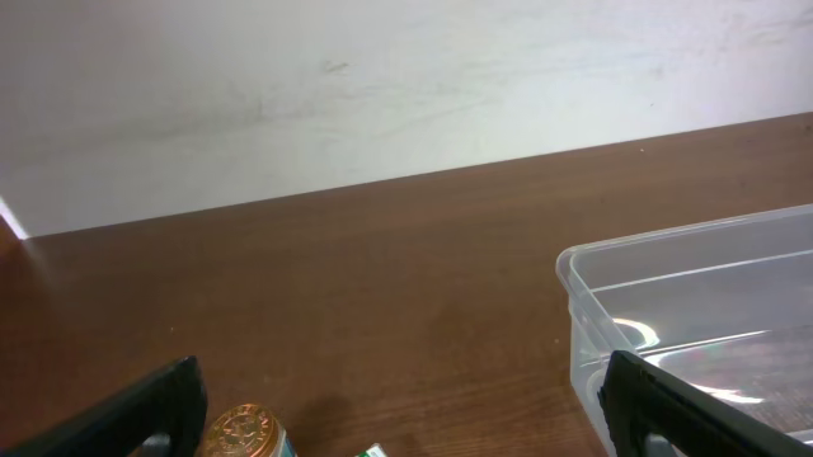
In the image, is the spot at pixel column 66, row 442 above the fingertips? No.
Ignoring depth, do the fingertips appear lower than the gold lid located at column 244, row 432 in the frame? No.
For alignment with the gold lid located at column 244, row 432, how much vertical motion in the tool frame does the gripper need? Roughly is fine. Shift 127 millimeters down to line up.
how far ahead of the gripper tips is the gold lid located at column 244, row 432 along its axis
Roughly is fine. Around 82 millimeters to go.
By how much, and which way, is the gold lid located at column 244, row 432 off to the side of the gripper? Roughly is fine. Best guess: 89 millimeters left.
